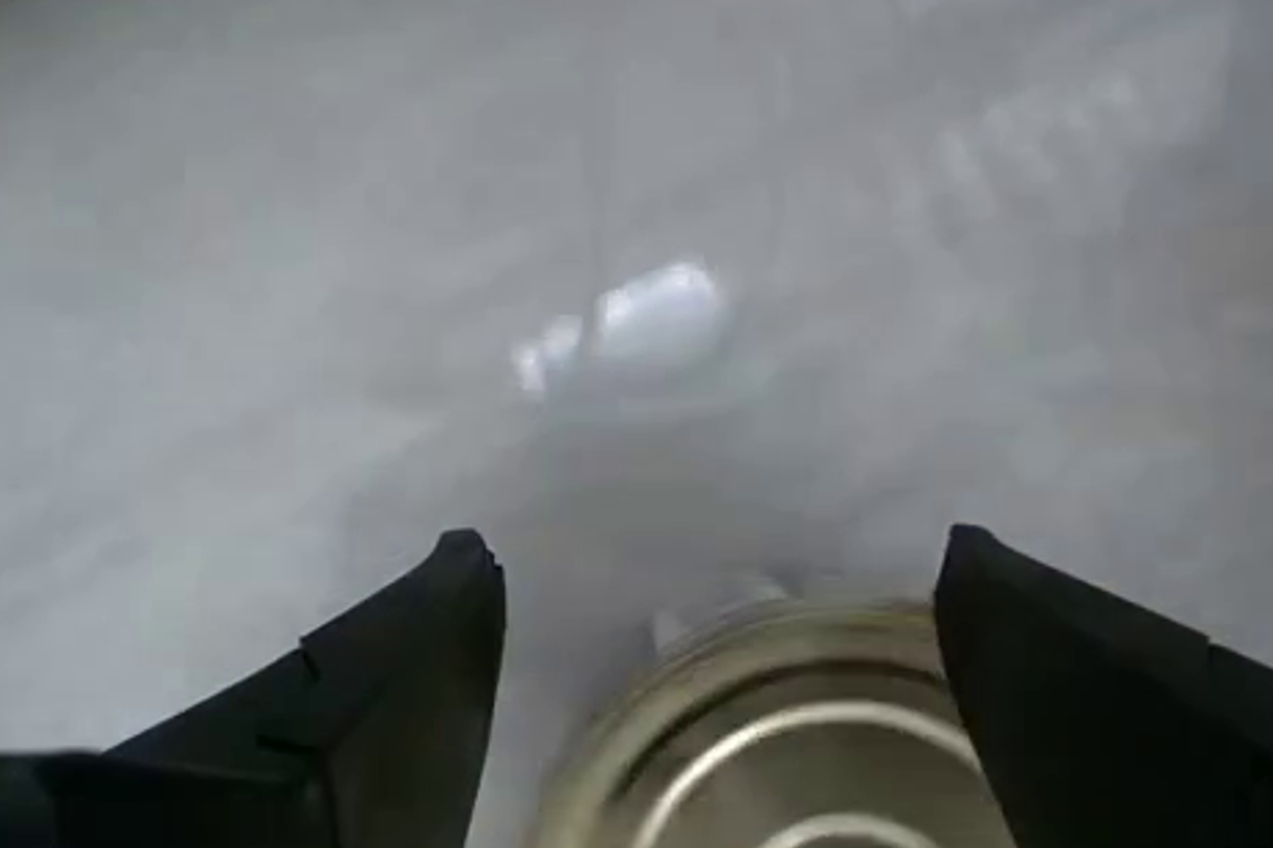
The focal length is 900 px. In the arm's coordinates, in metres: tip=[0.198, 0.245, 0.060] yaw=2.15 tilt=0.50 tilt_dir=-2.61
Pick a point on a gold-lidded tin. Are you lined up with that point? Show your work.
Gold-lidded tin: pixel (771, 788)
Going straight down, the gripper lands at: (693, 575)
Offset right in the picture ~ 0.009 m
Offset up in the picture ~ -0.027 m
Picture right, in the arm's axes = (cos(yaw), sin(yaw)) = (cos(2.15), sin(2.15)) = (-0.547, 0.837)
Picture up, in the arm's axes = (-sin(yaw), cos(yaw)) = (-0.837, -0.547)
Move = offset right * picture right + offset up * picture up = 0.009 * (-0.547, 0.837) + (-0.027) * (-0.837, -0.547) = (0.018, 0.022) m
Goal = tip + move = (0.198, 0.245) + (0.018, 0.022) = (0.216, 0.267) m
Distance to move = sqrt(0.018**2 + 0.022**2) = 0.028 m
Lined up (within 0.02 m)? 0.028 >= 0.02, so no
